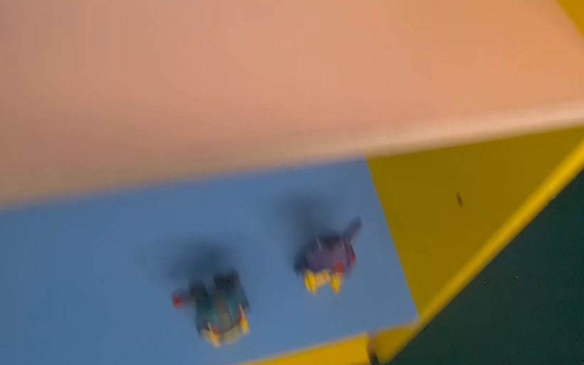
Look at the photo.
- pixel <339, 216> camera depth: 43.2 centimetres
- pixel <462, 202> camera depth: 30.4 centimetres
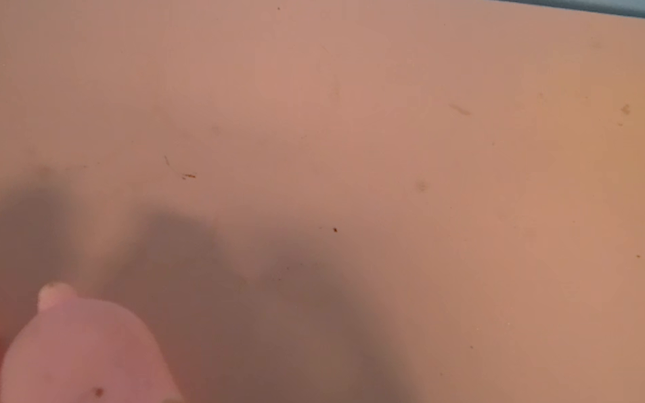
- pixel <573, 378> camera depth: 12.2 centimetres
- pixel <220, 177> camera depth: 14.3 centimetres
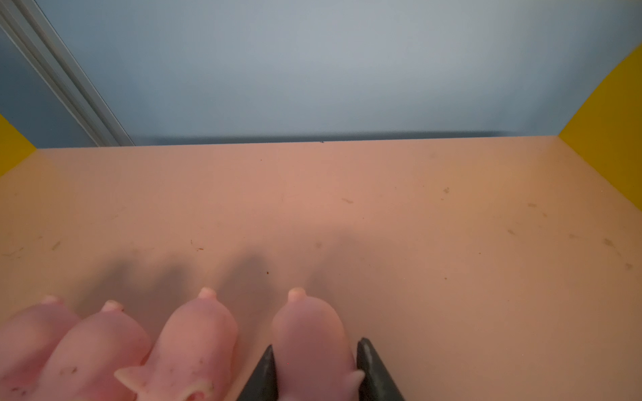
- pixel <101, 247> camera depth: 14.2 centimetres
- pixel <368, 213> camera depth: 15.4 centimetres
